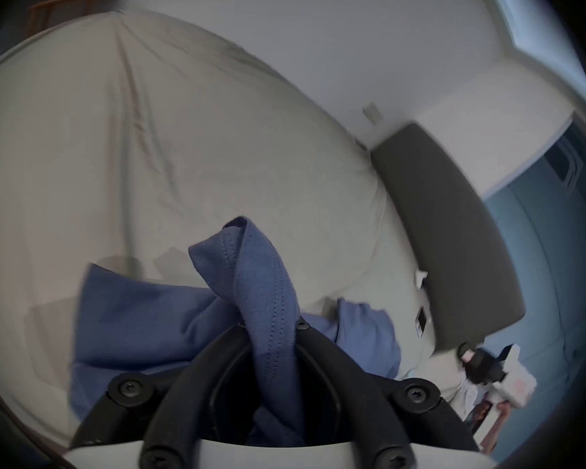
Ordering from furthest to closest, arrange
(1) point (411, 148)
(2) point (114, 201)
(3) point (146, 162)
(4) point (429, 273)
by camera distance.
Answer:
(1) point (411, 148)
(4) point (429, 273)
(3) point (146, 162)
(2) point (114, 201)

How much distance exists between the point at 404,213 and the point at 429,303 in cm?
54.5

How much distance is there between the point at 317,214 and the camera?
1.350ft

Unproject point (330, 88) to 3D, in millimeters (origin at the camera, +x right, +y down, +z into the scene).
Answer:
(265, -958, 1045)

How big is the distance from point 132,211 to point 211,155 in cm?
15.9

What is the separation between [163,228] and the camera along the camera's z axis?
0.176 m

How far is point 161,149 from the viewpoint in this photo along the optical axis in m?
0.207

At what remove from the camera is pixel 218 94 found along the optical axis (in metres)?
0.367

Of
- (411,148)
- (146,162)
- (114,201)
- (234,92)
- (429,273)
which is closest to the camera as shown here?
(114,201)

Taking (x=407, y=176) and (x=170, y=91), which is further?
(x=407, y=176)

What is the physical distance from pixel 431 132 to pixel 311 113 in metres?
0.955

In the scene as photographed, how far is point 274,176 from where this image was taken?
1.193 ft

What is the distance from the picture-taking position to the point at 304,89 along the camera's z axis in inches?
41.04

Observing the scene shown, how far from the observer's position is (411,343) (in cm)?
48.8

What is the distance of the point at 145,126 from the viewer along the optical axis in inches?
7.75

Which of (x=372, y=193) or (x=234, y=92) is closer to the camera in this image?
(x=234, y=92)

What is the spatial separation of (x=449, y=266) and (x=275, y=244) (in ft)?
3.134

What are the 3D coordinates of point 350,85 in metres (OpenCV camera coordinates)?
(0.402, -0.985, 1.016)

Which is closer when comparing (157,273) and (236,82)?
(157,273)

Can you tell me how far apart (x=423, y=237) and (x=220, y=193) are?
1.067 metres

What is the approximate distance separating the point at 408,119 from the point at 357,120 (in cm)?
45.2

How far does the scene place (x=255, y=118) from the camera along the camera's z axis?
1.414 feet

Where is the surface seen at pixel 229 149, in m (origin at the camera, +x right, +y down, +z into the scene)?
(-0.110, -0.149, 0.307)
